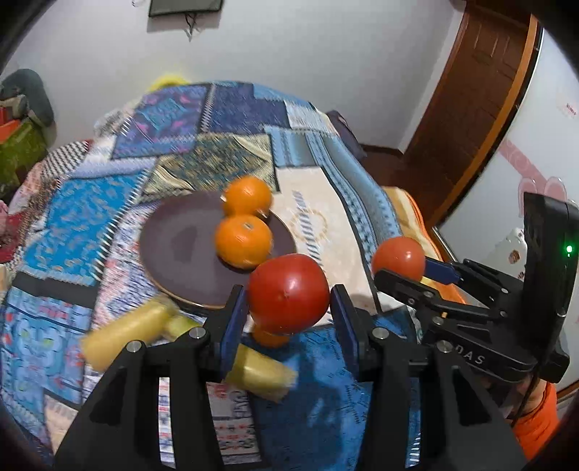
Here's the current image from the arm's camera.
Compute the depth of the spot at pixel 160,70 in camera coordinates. about 835 millimeters
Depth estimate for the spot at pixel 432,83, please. about 1402 millimeters
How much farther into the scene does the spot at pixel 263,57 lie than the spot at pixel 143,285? about 816 millimeters
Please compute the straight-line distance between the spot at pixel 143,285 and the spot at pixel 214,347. about 186 millimeters
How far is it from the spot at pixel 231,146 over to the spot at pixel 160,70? about 1056 millimeters
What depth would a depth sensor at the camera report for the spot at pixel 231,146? about 407 millimeters
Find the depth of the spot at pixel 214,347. about 70 millimeters
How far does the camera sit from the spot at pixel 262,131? about 457 millimeters
